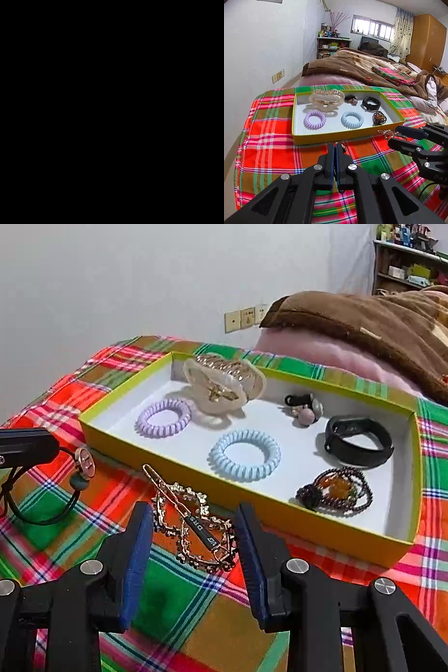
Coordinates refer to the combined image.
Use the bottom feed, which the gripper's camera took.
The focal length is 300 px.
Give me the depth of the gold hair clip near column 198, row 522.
The camera is 4.8 inches from the gold hair clip near column 198, row 522.
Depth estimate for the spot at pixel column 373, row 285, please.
71.6 inches.
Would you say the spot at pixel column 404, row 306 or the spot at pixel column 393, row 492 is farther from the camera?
It's the spot at pixel column 404, row 306.
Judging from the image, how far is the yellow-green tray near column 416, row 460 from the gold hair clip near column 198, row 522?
About 7.2 inches.
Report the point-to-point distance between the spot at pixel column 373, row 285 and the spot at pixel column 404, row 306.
approx 66.8 inches
